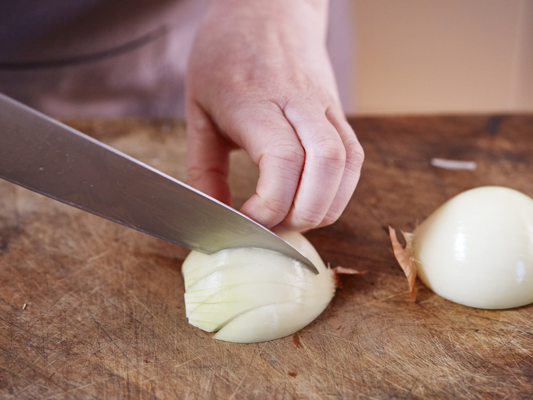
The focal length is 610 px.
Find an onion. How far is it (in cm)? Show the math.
Pixel: (255, 291)
Edge pixels: (185, 297), (334, 285)
Size in the image = √((334 - 185)² + (297 - 285)²) = 149 px
Physical size ≈ 7.0 cm
Depth = focal length × physical size / size in the image = 610 × 7.0 / 149 = 28.7 cm
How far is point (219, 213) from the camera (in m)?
0.277
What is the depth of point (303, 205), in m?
0.276
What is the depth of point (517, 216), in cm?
29.1
